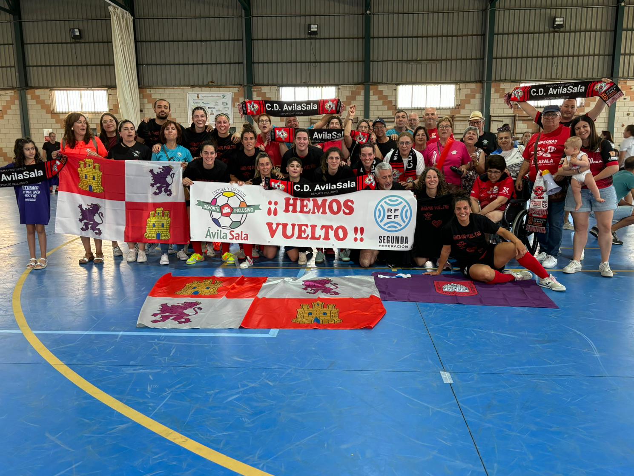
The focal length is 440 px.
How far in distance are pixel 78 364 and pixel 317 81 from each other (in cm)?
1752

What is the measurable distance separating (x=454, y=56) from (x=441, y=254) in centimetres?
1578

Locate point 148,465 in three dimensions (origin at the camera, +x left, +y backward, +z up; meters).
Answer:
(0.95, -2.52, -1.28)

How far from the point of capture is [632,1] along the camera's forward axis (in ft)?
58.9

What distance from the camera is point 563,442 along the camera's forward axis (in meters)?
2.66

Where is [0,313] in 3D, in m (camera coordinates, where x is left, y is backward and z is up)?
(3.40, -4.80, -0.80)

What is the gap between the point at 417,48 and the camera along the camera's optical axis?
18.6 m

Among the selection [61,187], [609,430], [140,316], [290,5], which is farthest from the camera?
[290,5]

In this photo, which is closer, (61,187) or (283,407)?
(283,407)

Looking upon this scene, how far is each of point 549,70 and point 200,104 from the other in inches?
590

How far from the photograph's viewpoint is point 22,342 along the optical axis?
4.08 meters

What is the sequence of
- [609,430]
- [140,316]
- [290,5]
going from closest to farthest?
[609,430]
[140,316]
[290,5]

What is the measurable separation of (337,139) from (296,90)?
13.2m

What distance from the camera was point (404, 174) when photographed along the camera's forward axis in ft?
21.4

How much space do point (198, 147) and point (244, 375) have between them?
4.43 meters

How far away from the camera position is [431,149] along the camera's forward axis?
22.3 ft

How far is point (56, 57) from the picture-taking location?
19.9 meters

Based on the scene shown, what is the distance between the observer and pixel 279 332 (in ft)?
14.0

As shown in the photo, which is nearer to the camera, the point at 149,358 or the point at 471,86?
the point at 149,358

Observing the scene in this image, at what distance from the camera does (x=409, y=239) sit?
20.2 feet

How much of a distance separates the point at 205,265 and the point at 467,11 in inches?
670

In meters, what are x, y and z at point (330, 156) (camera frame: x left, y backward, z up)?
(-0.18, -6.12, 1.13)

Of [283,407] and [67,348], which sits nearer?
[283,407]
